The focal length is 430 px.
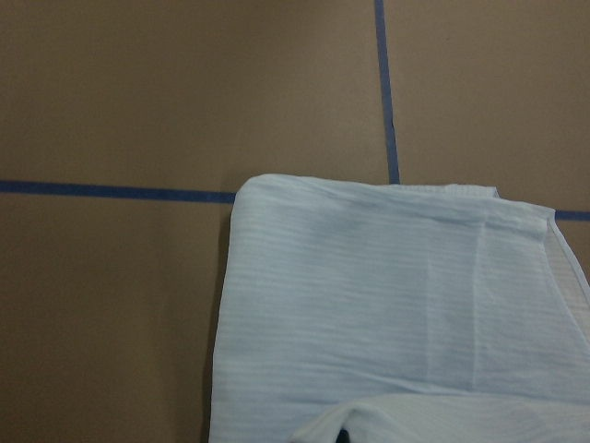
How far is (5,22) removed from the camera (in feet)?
1.224

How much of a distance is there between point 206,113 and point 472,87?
0.269 metres

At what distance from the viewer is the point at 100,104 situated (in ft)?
1.200

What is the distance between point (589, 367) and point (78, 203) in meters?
0.448

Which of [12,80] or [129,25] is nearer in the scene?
[12,80]

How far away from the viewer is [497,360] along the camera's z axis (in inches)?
14.00

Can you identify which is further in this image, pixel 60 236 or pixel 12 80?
pixel 12 80

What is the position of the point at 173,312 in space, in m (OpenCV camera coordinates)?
(-0.093, 0.067, 0.327)

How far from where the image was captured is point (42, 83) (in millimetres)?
363

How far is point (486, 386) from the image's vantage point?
34.8cm

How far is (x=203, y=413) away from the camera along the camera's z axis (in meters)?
0.311

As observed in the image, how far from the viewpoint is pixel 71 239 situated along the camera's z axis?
1.084 feet

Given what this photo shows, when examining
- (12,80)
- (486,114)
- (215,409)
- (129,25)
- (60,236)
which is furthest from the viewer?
(486,114)

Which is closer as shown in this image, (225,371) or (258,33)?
(225,371)

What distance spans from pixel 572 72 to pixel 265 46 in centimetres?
33.6

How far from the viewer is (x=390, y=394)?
331 mm

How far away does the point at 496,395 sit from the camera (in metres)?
0.347

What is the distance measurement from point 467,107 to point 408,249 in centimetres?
16.8

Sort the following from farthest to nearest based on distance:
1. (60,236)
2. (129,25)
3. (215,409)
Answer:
1. (129,25)
2. (60,236)
3. (215,409)

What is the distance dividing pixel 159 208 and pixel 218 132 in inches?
3.33

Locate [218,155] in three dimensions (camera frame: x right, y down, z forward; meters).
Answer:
(-0.066, -0.059, 0.370)

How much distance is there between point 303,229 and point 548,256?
22.6cm

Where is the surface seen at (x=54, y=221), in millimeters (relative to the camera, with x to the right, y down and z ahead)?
(-186, -2, 332)
